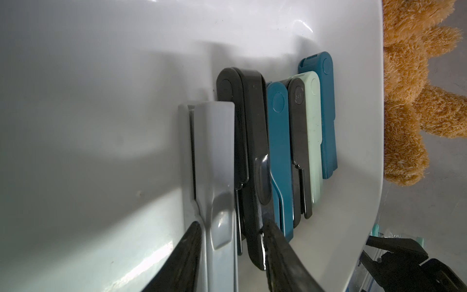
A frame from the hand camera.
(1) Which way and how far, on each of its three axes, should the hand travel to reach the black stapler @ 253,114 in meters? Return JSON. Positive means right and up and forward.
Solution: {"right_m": 0.013, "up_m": 0.054, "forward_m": 0.040}
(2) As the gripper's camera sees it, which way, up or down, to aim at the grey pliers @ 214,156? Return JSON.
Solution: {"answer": "up"}
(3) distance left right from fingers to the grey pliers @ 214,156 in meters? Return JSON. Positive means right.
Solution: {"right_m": -0.010}
